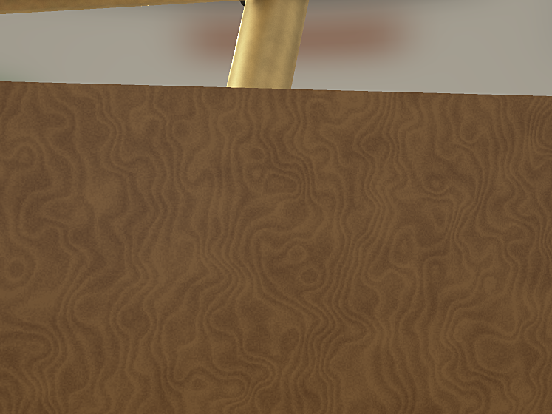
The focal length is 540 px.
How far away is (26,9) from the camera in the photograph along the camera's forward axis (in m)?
0.390

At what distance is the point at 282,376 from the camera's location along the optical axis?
243mm

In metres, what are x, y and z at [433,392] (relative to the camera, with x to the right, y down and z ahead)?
(0.074, 0.088, 0.256)

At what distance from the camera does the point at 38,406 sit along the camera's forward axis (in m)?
0.225

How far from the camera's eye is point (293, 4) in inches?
24.06

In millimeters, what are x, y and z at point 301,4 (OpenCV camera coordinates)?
(29, -230, 621)

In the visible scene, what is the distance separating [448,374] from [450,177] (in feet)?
0.307

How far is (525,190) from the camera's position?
26.5 centimetres

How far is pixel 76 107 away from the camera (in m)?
0.229

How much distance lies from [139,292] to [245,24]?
0.452 metres

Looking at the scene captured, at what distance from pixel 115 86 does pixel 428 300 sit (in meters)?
0.171

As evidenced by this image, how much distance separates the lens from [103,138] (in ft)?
0.757

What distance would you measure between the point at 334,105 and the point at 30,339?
6.50 inches

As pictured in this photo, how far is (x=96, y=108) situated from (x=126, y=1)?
263 millimetres

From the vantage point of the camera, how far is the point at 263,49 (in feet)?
1.955

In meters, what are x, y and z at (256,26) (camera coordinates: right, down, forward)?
(-0.021, -0.200, 0.602)

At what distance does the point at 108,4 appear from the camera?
1.451ft

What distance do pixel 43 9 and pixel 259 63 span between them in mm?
244
